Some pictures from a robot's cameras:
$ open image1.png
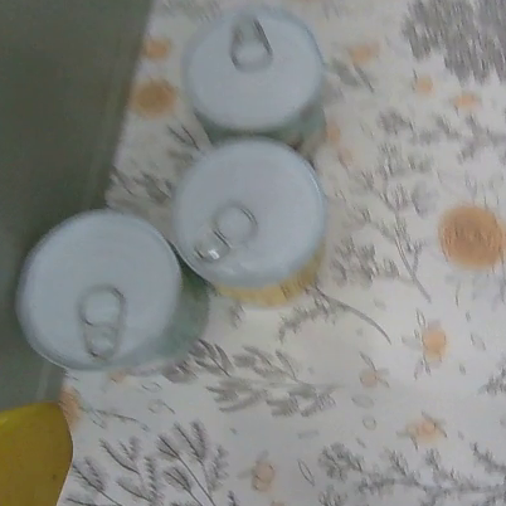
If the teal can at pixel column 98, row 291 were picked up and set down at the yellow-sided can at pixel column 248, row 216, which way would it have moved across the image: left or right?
Right
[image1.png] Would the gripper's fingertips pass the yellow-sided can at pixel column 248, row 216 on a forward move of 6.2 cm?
Nope
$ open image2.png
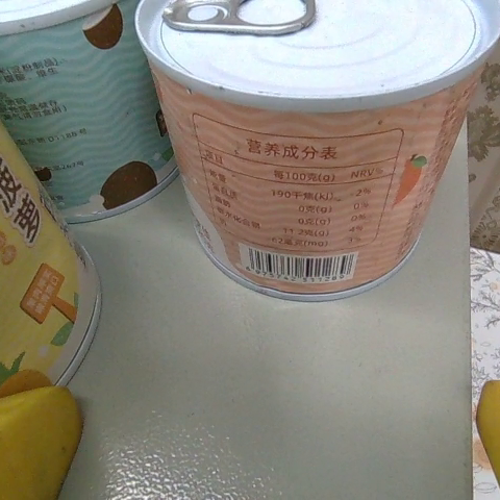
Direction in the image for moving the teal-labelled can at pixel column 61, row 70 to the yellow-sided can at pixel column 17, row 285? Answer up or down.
Down
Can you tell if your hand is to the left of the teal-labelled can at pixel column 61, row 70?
Nope
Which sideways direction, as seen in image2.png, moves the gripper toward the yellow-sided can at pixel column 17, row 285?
Left
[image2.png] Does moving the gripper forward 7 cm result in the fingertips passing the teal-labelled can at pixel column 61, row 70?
Yep
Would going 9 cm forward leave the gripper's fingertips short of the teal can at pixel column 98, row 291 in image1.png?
Yep
